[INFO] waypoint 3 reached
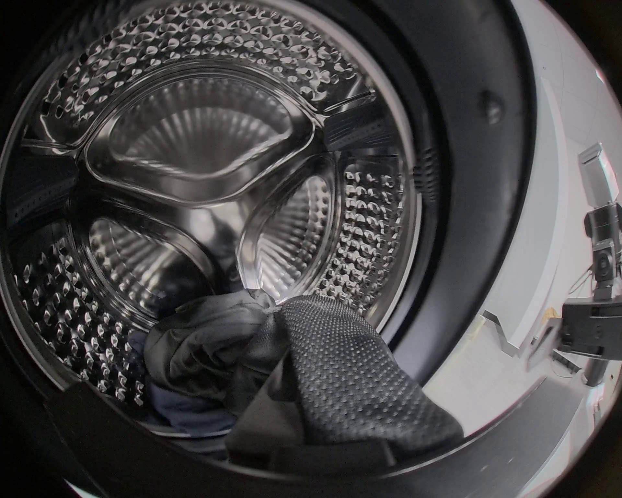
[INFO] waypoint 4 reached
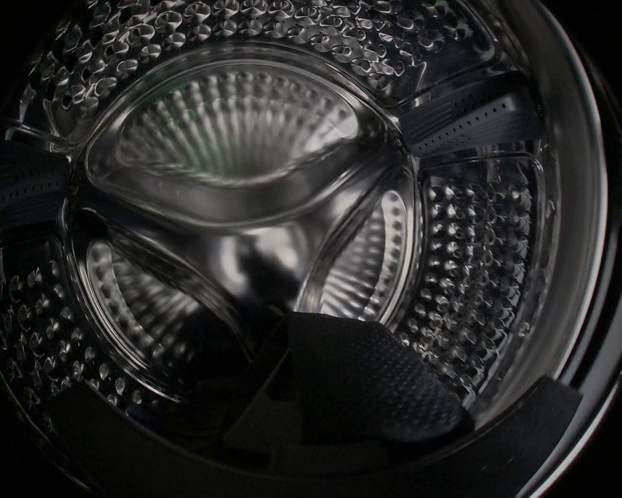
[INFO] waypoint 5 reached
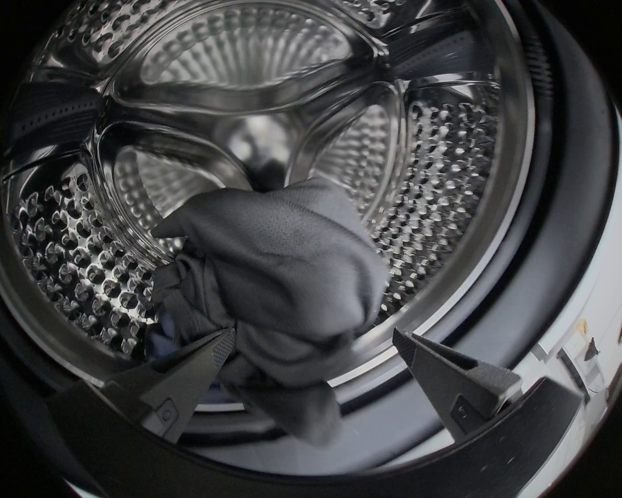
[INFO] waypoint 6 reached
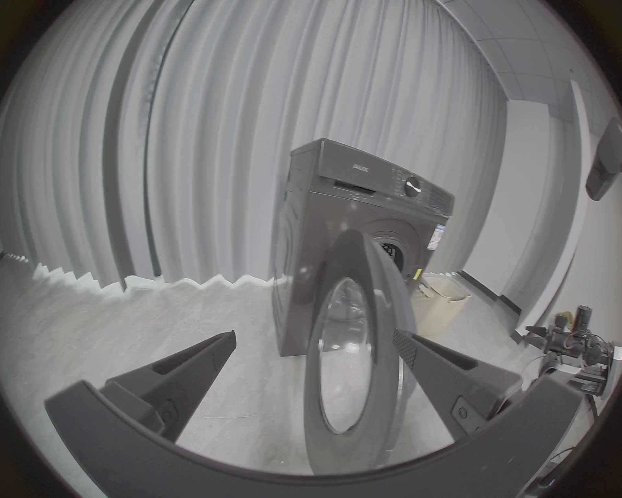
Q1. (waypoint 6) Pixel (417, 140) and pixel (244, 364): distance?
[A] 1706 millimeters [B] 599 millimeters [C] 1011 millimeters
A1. A

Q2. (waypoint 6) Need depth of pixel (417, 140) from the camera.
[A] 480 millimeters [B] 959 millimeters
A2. B

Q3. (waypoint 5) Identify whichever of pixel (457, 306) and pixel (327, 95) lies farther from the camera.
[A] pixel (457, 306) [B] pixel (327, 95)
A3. B

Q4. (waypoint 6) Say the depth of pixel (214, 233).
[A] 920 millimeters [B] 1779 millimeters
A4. A

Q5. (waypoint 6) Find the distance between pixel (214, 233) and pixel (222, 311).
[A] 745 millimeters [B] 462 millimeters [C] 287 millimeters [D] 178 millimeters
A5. B

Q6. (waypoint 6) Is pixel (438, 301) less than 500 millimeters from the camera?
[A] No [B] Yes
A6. A

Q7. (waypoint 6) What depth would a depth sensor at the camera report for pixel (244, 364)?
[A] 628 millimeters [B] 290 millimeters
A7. A

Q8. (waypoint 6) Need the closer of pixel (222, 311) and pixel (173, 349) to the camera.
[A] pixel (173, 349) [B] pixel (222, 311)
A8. A

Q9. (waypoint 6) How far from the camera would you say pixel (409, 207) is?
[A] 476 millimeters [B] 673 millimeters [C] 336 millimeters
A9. A

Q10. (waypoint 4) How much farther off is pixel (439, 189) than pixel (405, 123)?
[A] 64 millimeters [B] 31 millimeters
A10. B

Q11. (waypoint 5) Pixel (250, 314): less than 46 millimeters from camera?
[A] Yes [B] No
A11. B

